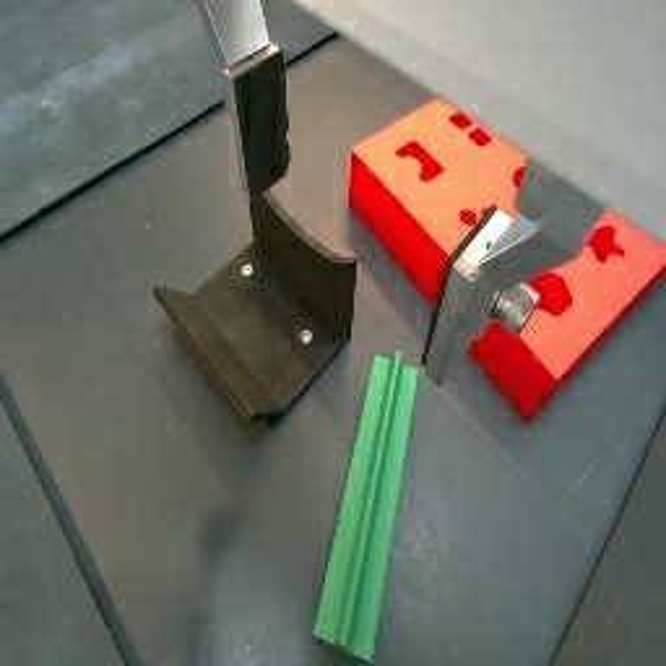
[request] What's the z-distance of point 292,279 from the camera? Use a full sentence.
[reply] The z-distance from the camera to point 292,279 is 35.6 cm.
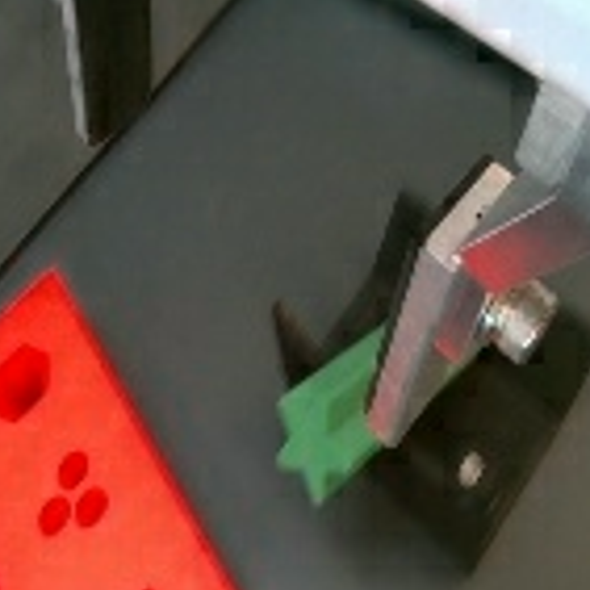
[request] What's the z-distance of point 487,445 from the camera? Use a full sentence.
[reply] The z-distance from the camera to point 487,445 is 35.2 cm.
